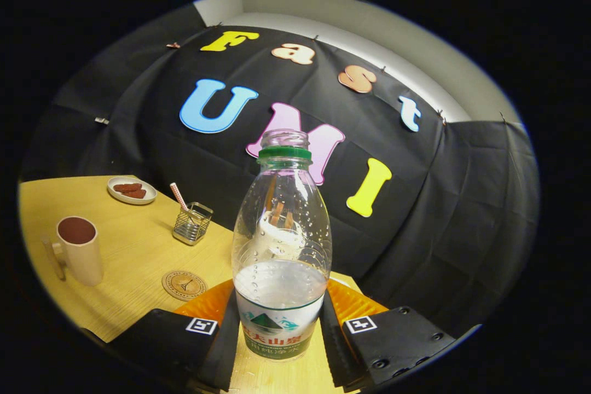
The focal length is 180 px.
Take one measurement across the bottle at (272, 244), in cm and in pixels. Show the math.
Real span ≈ 5.7 cm
Endpoints: (232, 242), (331, 247)
Span in the image = √((331 - 232)² + (247 - 242)²) = 99 px
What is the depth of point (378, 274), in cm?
74.3
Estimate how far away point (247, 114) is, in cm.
66.3
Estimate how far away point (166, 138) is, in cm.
66.5
